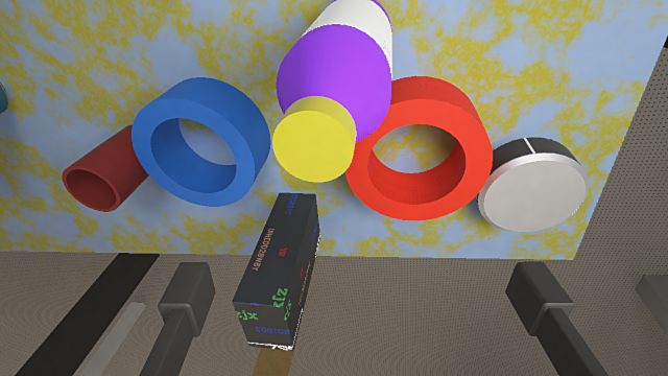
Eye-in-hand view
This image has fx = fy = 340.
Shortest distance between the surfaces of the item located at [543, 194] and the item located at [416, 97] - 8 millimeters
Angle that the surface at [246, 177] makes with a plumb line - 89 degrees
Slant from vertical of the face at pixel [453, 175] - 0 degrees
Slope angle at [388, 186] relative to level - 90 degrees
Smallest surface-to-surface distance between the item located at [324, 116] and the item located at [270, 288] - 134 millimeters
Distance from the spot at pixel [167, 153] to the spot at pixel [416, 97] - 230 millimeters
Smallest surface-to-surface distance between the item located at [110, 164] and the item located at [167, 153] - 9 millimeters
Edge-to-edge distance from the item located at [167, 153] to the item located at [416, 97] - 77 millimeters
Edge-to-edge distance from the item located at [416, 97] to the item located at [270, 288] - 60 millimeters
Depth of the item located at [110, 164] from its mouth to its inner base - 71 millimeters
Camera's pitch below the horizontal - 52 degrees
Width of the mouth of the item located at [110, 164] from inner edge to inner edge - 43 millimeters
